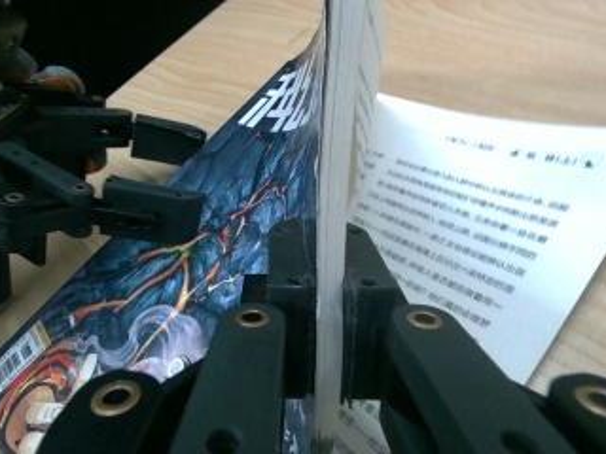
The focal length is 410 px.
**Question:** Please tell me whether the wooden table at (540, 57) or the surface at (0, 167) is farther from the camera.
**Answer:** The wooden table at (540, 57)

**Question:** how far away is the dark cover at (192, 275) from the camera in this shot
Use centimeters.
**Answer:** 17.4 cm

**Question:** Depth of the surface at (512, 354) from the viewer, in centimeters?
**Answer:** 12.1 cm

